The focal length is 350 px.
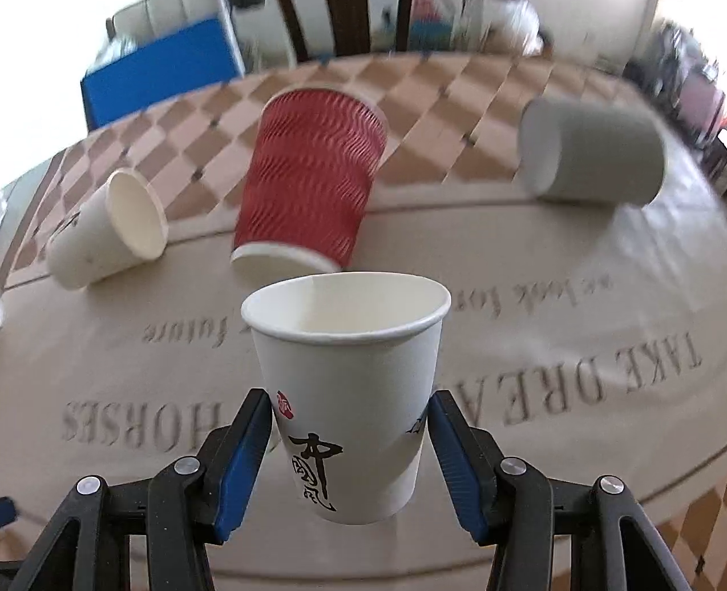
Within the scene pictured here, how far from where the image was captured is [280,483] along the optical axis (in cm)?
16.7

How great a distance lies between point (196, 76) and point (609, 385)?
1.094 m

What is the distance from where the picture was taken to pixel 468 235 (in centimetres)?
23.4

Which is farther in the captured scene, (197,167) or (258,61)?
(258,61)

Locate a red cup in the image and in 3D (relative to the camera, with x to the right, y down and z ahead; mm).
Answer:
[311,184], at (-27, -58, 175)

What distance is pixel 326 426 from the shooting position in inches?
3.59

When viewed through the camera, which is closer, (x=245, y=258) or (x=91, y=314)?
(x=245, y=258)

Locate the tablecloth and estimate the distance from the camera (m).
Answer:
[550, 461], 0.162 m

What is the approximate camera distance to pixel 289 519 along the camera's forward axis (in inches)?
6.17

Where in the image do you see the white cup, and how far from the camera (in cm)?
[348,405], 8.8 cm

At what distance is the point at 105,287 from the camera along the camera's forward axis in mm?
234

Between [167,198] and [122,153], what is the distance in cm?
14.6

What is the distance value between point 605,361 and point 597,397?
0.025m

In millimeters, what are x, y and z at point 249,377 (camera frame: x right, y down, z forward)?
(-67, 48, 196)

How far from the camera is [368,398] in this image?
0.088 metres

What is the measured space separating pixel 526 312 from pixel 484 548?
143 millimetres

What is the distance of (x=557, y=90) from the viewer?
0.334 metres

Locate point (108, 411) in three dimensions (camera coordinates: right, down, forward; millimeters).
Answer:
(-175, 79, 186)

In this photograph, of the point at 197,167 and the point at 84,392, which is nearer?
the point at 84,392

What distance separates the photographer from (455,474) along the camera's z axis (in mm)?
84
